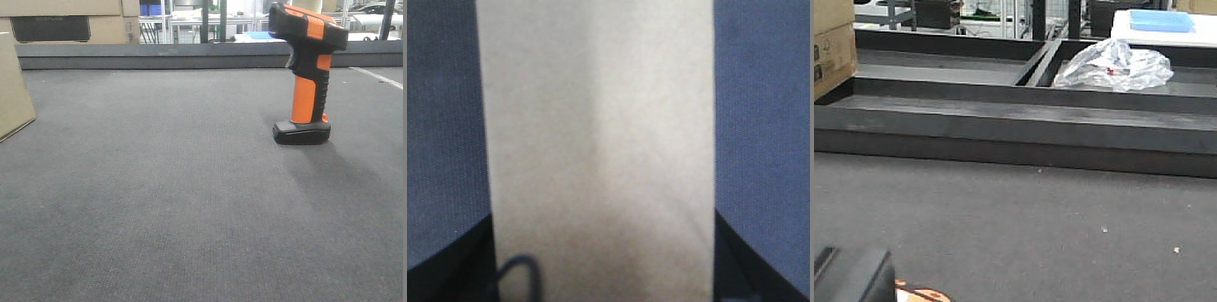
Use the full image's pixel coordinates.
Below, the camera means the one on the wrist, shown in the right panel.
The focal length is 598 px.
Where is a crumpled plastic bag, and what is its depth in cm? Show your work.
Pixel: (1118, 68)
Opposite edges: (1066, 65), (1170, 65)
Size in pixels = 1170 − 1066 = 104 px
Actual size ≈ 29.6 cm
Depth = focal length × actual size ÷ size in pixels = 598 × 29.6 ÷ 104 = 170.2 cm
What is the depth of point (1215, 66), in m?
1.898
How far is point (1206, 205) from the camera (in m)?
0.821
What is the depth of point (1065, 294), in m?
0.630
